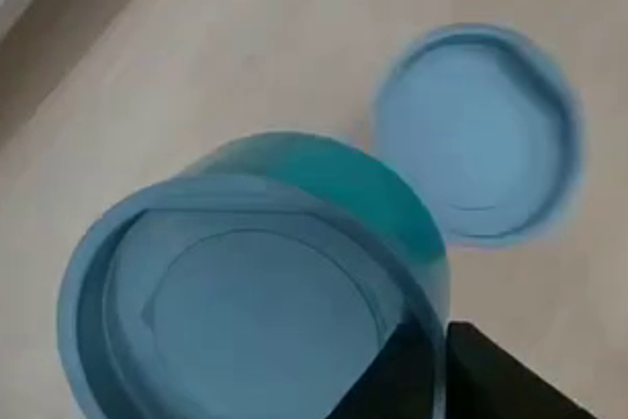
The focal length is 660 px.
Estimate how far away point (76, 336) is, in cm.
11.2
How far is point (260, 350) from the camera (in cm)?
12.0
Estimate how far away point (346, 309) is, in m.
0.118
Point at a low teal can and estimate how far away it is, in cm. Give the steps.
Position in the image: (252, 270)
Edges: (84, 412), (409, 188)
Apparent size = √((409 − 84)² + (412 − 188)²) = 395 px
Actual size ≈ 6.9 cm
Distance = focal length × actual size ÷ apparent size = 660 × 6.9 ÷ 395 = 11.5 cm
